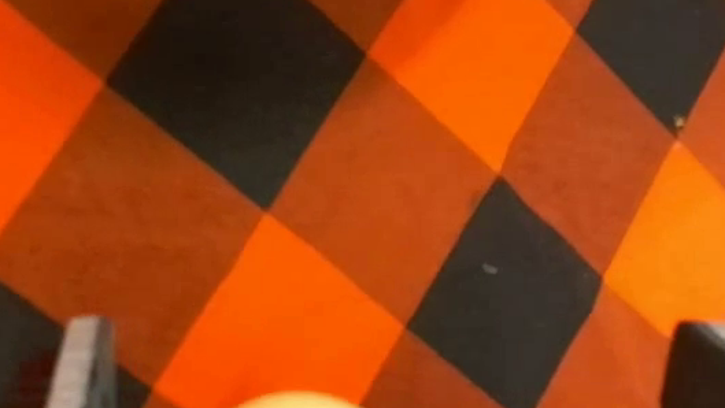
Estimate depth: the surface at [469, 203].
22.0cm
From where the camera is, is the surface at [500, 18] the more distant one compared to the surface at [115, 304]? Reply YES or NO.
YES
In terms of distance from the camera, does the surface at [311, 356] exceed the surface at [711, 192]? Reply YES or NO.
NO
Going by depth from the camera, is the surface at [605, 13] the nearer one relative to the surface at [196, 140]? Reply YES or NO.
NO
Distance between the surface at [605, 13] and the surface at [711, 192] please
5.3cm
